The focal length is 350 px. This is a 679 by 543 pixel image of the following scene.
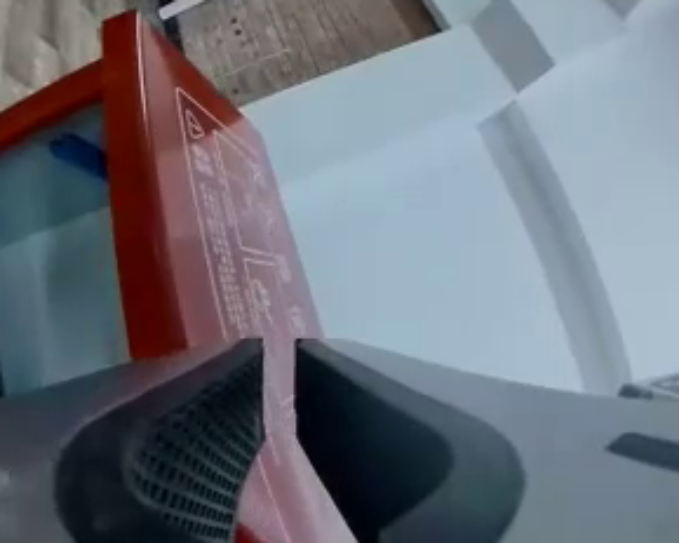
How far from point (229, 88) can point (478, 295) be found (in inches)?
60.87

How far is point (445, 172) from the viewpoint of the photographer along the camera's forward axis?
1.529 meters

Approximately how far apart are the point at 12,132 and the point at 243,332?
0.187 meters

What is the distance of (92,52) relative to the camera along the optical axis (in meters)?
0.865

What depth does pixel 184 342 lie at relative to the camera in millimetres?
130

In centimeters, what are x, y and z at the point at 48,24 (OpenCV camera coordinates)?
(-83.2, -66.3, 64.0)

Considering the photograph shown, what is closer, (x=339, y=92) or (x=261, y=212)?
(x=261, y=212)

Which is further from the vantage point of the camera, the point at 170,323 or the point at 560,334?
the point at 560,334

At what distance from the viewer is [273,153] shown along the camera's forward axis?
1.384 metres

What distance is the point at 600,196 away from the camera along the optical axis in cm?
134.9

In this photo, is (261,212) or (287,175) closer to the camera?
(261,212)

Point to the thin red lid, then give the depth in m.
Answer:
(203, 193), 0.171 m

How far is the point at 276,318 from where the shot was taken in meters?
0.226

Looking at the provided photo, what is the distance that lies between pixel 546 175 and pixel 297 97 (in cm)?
112.7

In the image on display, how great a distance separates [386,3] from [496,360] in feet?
5.993

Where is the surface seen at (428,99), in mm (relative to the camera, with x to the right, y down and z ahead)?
(392, -690, 1360)

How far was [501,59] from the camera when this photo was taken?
1328 mm

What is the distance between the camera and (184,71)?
184 mm
